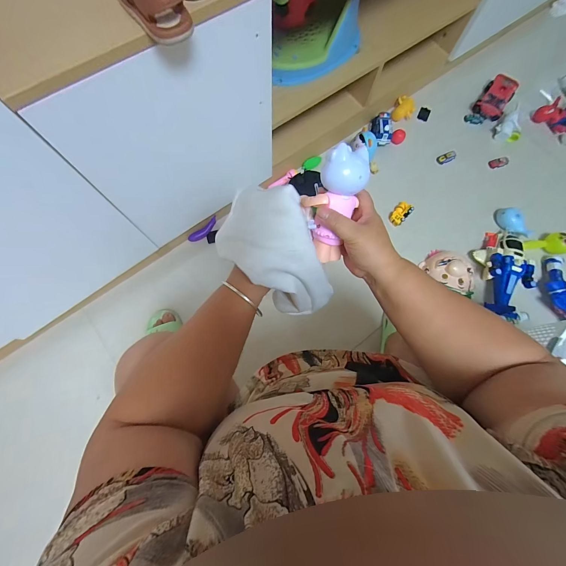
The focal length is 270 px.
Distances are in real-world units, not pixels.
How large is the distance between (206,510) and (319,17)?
1.02 meters

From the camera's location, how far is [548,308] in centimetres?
88.5

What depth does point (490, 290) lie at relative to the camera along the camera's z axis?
0.88m

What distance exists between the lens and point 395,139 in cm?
101.5

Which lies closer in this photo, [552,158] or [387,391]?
[387,391]

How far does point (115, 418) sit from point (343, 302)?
70.3 cm

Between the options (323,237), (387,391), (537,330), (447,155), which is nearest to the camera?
(387,391)

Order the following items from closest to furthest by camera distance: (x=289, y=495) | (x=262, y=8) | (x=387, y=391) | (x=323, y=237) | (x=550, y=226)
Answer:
(x=289, y=495)
(x=387, y=391)
(x=323, y=237)
(x=262, y=8)
(x=550, y=226)

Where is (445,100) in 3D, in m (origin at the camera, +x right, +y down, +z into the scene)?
(0.614, -0.692, 1.034)

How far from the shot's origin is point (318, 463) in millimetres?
231

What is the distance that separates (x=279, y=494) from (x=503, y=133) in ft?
4.54

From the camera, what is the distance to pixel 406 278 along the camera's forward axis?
1.071 feet

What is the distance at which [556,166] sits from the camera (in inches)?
42.04

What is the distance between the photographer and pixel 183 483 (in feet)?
0.67

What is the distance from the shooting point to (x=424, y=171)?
3.697 feet

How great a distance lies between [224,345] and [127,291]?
654mm

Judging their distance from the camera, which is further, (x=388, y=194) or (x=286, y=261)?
(x=388, y=194)

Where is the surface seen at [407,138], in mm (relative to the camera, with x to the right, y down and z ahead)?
(515, -598, 1132)

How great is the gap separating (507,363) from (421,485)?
0.18 meters

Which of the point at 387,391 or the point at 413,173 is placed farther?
the point at 413,173

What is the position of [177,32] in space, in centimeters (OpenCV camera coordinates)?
(-13.8, -32.5, 35.5)

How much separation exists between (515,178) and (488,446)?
1.45 m

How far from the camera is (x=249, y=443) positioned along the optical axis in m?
0.25
